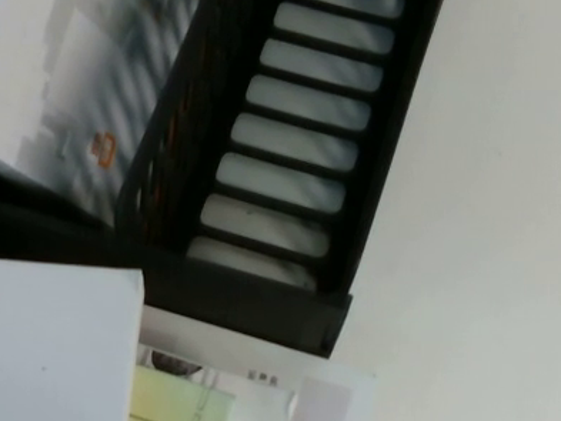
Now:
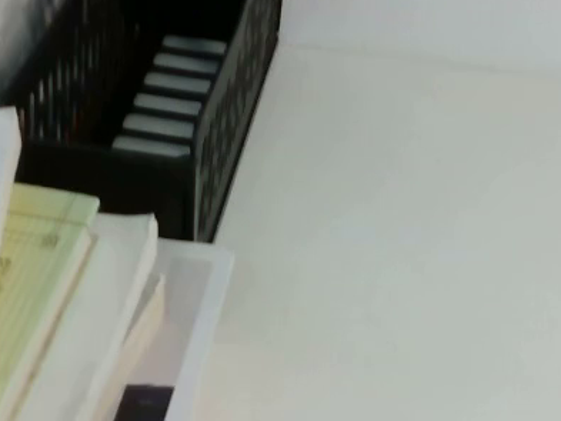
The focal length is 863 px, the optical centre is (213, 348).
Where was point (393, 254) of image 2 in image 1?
[554, 320]
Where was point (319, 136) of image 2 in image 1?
[481, 125]
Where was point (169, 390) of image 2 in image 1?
out of view
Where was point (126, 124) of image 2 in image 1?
[248, 95]
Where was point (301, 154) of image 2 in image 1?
[458, 154]
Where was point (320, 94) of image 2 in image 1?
[489, 55]
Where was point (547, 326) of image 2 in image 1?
out of view
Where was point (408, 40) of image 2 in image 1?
out of view
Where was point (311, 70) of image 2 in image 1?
[481, 12]
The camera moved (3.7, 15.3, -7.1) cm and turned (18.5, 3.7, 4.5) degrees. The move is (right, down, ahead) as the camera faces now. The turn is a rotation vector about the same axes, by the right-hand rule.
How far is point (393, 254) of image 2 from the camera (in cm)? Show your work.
Match in image 1: (554, 320)
Lens distortion: small
Without the rotation = (554, 320) rotated by (-18.5, -3.7, -4.5) degrees = (510, 577)
Parallax in y = 577 - 254 = 323 px
Pixels from centre = 577 - 348 = 229 px
Depth = (focal length * move down - pixels from centre * move ahead) / parallax = (863 * 15.3 - 229 * (-7.1)) / 323 = (13203.9 - (-1625.9)) / 323 = 14829.8 / 323 = 45.9 cm
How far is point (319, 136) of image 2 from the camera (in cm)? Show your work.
Match in image 1: (481, 125)
Lens distortion: small
Without the rotation = (481, 125) rotated by (-18.5, -3.7, -4.5) degrees = (406, 393)
Parallax in y = 393 - 136 = 257 px
Pixels from centre = 393 - 348 = 45 px
Depth = (focal length * move down - pixels from centre * move ahead) / parallax = (863 * 15.3 - 45 * (-7.1)) / 257 = (13203.9 - (-319.5)) / 257 = 13523.4 / 257 = 52.6 cm
